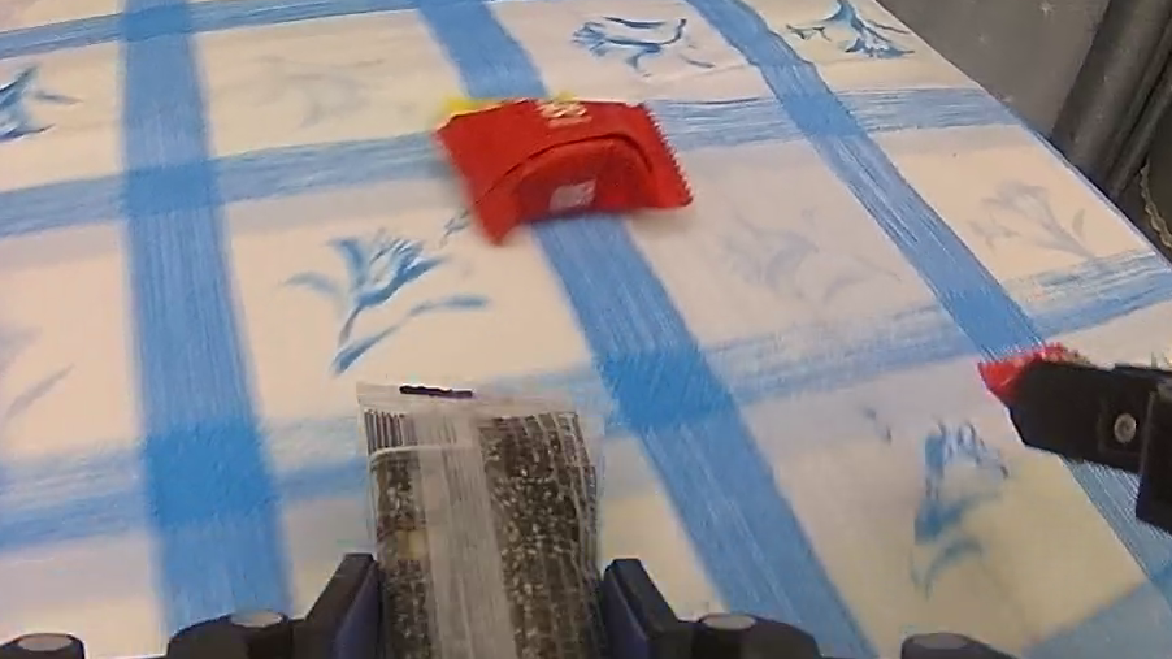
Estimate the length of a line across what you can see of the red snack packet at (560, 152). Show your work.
Actual size ≈ 3.4 cm
Edge pixels: (551, 101), (572, 213)
Size in the image = √((572 - 551)² + (213 - 101)²) = 114 px
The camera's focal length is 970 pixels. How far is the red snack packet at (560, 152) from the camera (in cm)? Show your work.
Depth = focal length × actual size / size in the image = 970 × 3.4 / 114 = 28.9 cm
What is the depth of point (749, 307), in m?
0.265
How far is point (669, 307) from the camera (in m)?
0.262
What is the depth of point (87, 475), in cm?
20.6
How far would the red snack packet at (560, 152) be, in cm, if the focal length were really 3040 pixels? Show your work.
Depth = focal length × actual size / size in the image = 3040 × 3.4 / 114 = 90.7 cm
